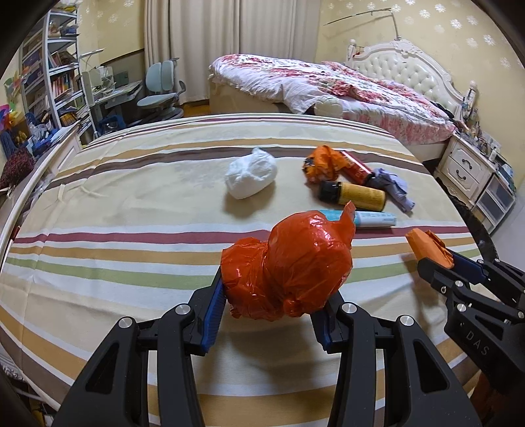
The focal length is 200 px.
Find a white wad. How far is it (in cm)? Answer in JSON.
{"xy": [251, 173], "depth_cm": 17.4}
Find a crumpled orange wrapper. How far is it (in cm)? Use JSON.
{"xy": [320, 164], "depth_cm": 18.6}
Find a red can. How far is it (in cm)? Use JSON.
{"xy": [354, 166], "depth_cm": 22.0}
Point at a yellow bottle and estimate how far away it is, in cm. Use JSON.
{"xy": [356, 195], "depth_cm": 18.3}
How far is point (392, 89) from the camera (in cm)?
136.6
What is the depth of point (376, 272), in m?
0.15
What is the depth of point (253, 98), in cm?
96.8
